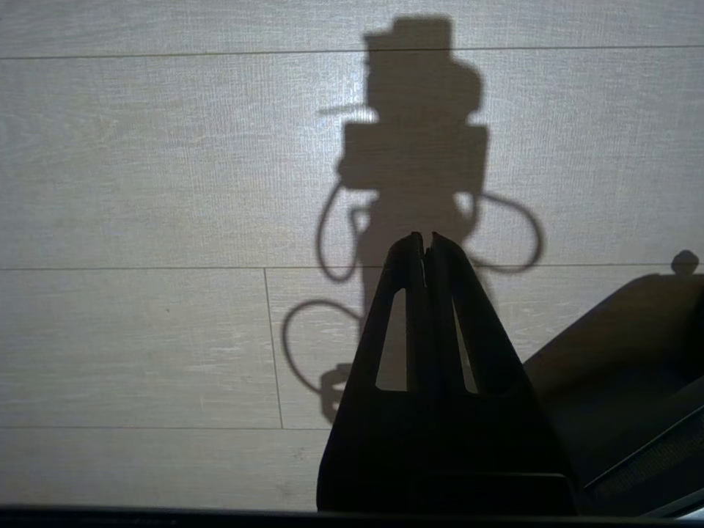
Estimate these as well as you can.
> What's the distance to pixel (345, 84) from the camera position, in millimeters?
Looks like 418 mm.
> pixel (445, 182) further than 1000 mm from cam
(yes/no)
No
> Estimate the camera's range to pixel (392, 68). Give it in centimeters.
Looks like 41.0 cm.
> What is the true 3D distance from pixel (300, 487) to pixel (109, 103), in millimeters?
~460 mm
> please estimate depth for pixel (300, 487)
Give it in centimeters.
I'd estimate 57.5 cm.
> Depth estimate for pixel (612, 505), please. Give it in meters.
Maybe 0.290 m.
